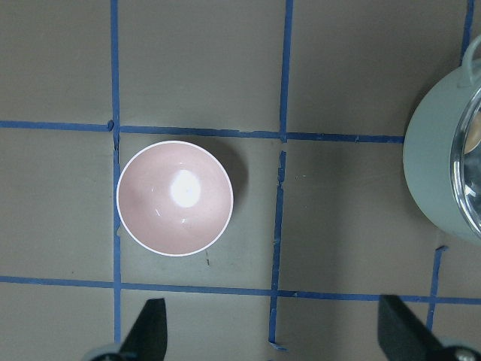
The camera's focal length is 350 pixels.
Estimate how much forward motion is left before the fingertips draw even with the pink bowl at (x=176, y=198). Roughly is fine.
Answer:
Roughly 35 cm ahead of the tips.
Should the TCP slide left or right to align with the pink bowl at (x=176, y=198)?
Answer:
Hmm, left.
